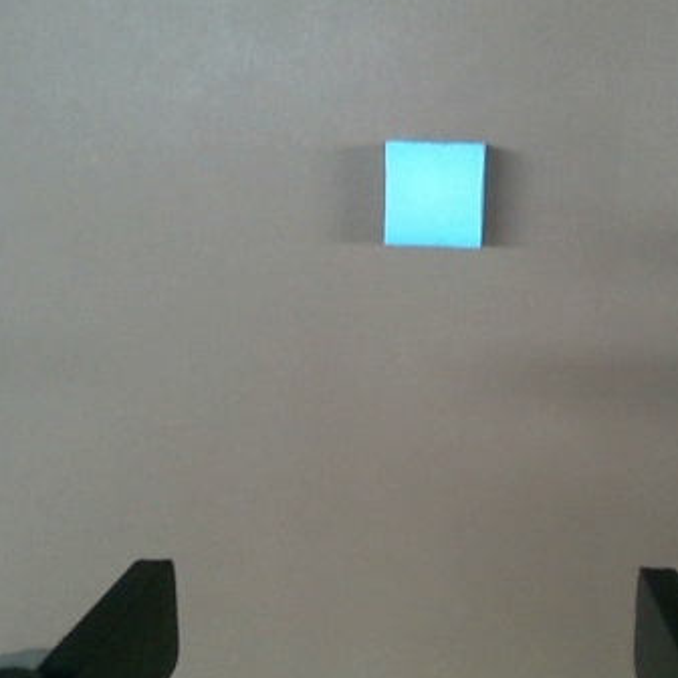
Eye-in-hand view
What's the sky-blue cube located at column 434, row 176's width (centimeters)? My estimate is 5.8 centimeters.
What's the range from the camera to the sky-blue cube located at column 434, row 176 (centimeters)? Roughly 46.3 centimeters.
